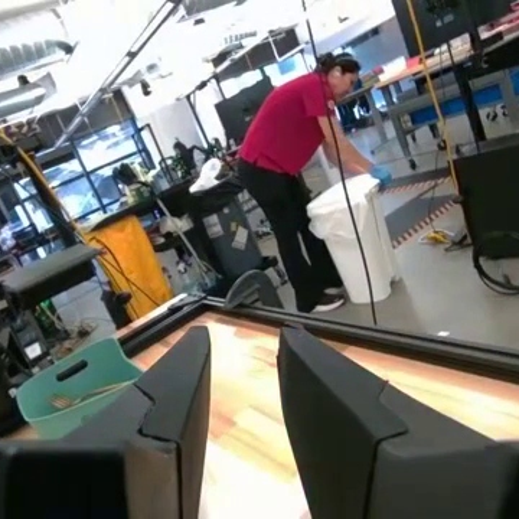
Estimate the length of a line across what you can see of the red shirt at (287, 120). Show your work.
True size ≈ 33.9 cm
Opposite edges: (261, 105), (321, 139)
Size in the image = √((321 − 261)² + (139 − 105)²) = 69 px
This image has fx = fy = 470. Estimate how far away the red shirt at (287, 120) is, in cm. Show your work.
Depth = focal length × true size ÷ size in the image = 470 × 33.9 ÷ 69 = 230.9 cm
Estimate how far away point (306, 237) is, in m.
2.536
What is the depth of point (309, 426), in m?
0.086
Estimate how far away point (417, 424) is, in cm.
6.3
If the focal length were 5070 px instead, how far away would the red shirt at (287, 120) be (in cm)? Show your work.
Depth = focal length × true size ÷ size in the image = 5070 × 33.9 ÷ 69 = 2490.9 cm
